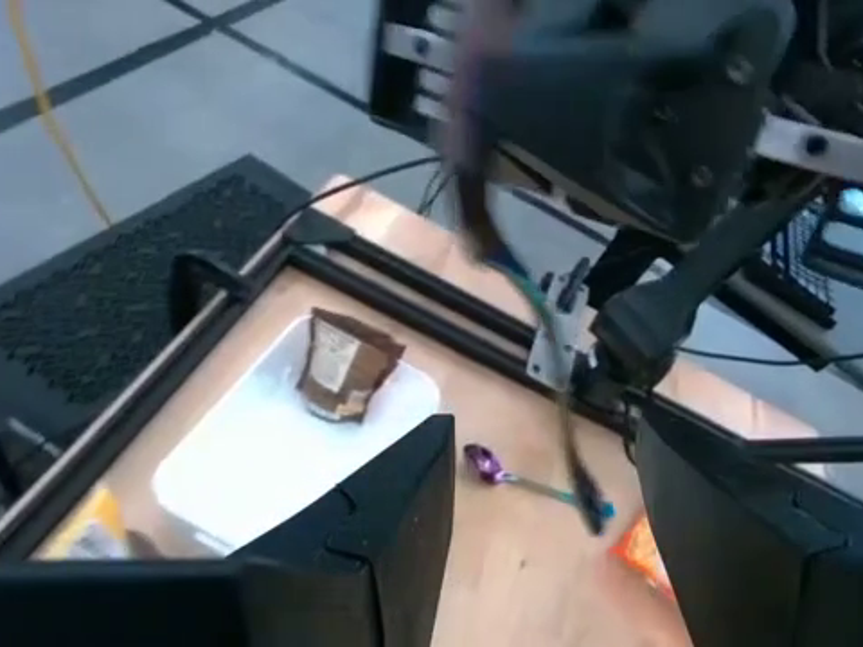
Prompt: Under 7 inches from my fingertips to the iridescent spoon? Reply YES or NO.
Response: NO.

